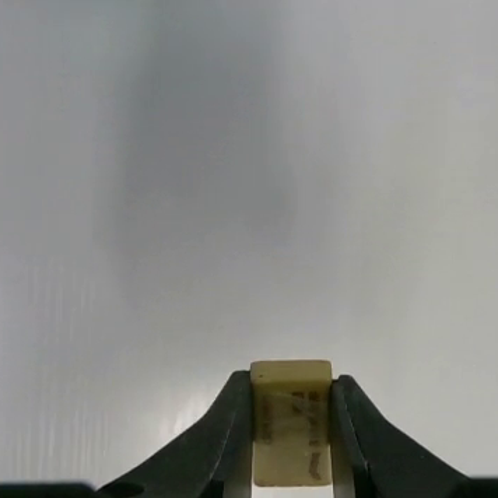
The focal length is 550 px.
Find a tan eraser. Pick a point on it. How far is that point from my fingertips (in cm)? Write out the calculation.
Where the fingertips would meet: pixel (293, 386), depth ≈ 14.9 cm
Tan eraser: pixel (291, 456), depth ≈ 14.4 cm
Ahead = object depth − fingertip depth = 14.4 − 14.9 = -0.5 cm
Right of the fingertips ≈ 0.0 cm
Down from the fingertips ≈ 1.8 cm
Straight-line distance = √(ahead² + right² + down²) = √((-0.5)² + 0.0² + 1.8²) = 1.9 cm
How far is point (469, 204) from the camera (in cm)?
27.0
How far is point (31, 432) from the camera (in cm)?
24.8
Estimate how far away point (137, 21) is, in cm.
22.9
